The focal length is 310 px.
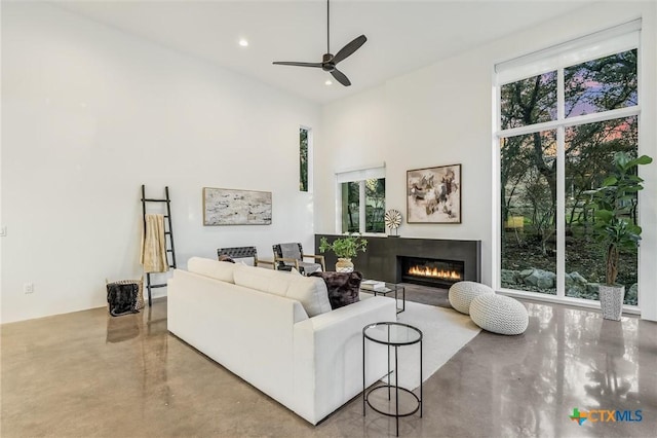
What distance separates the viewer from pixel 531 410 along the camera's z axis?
79.7 inches

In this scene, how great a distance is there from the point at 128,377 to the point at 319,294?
68.6 inches

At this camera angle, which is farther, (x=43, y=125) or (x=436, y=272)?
(x=436, y=272)

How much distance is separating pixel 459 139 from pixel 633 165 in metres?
2.32

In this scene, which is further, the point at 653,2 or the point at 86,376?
the point at 653,2

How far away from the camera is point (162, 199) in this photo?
5047 millimetres

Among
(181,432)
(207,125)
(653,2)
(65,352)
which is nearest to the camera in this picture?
(181,432)

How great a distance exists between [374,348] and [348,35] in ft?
14.8

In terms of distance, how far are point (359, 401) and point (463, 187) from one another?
14.0 feet

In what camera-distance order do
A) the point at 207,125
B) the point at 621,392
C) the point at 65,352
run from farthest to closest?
1. the point at 207,125
2. the point at 65,352
3. the point at 621,392

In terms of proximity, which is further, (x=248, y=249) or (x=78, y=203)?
(x=248, y=249)

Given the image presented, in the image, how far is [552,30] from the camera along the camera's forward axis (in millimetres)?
4500

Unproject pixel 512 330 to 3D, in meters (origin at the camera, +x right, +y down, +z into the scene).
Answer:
(1.95, 1.18, 3.29)

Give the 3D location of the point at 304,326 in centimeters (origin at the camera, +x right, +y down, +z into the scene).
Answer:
(-15, 67, 192)

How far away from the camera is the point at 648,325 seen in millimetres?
3629

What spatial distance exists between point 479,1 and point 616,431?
4.71m

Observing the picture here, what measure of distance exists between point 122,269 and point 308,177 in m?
4.36

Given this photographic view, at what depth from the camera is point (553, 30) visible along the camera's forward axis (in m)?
4.49

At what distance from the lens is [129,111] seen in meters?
4.79

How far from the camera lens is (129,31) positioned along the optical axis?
4.73 m

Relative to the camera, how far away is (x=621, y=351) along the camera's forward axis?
2934 millimetres

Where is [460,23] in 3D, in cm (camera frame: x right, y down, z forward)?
(194, -287, 455)

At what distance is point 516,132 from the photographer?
5004 millimetres
